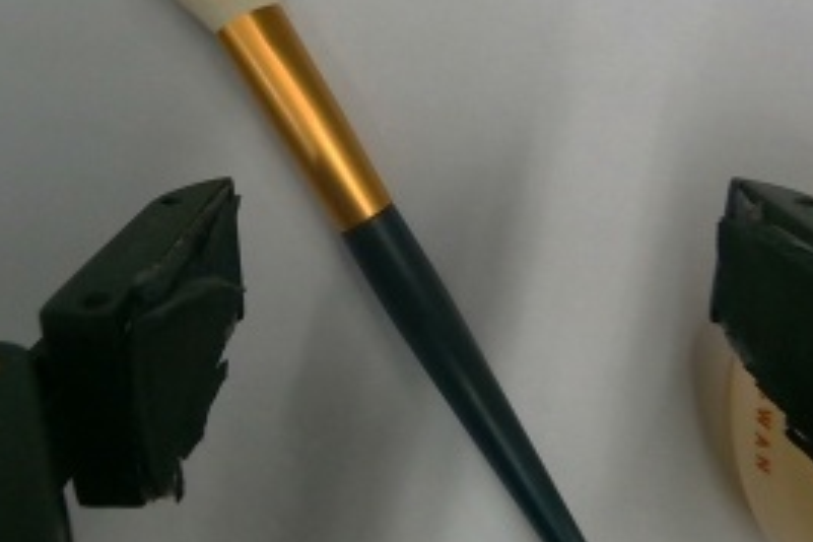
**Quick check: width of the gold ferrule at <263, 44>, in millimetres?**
Around 13 millimetres, I'd say.

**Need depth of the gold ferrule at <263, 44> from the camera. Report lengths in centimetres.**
13 centimetres.

